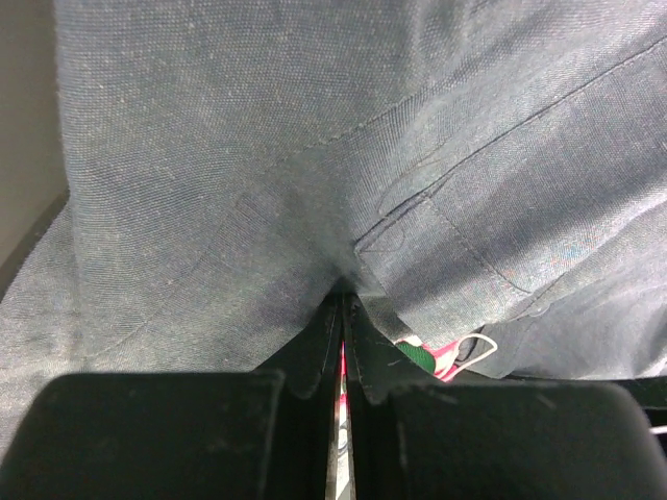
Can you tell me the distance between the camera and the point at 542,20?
9.2cm

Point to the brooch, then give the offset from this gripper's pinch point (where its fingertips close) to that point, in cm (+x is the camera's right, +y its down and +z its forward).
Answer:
(429, 357), offset (3.9, 2.7, 2.8)

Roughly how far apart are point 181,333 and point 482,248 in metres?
0.102

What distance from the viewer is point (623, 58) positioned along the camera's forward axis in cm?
11.1

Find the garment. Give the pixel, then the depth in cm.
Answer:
(208, 156), 8.7 cm

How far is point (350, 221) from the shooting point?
0.121 meters

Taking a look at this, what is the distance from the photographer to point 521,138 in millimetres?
120

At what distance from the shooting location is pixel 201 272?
113 mm

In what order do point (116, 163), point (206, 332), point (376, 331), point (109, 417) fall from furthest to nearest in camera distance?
point (206, 332), point (376, 331), point (116, 163), point (109, 417)

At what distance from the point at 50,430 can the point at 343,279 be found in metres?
0.113

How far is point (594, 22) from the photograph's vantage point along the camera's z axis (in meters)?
0.097

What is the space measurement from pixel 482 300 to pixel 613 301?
5.80 inches

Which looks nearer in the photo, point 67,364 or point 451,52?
point 451,52

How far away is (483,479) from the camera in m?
0.029

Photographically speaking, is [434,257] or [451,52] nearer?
[451,52]

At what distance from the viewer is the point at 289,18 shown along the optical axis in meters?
0.069

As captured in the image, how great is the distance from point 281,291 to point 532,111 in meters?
0.095

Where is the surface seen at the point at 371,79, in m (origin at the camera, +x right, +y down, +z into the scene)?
(0.007, -0.035, 0.084)

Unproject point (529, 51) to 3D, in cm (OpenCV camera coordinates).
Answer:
(4.6, -4.8, 9.7)
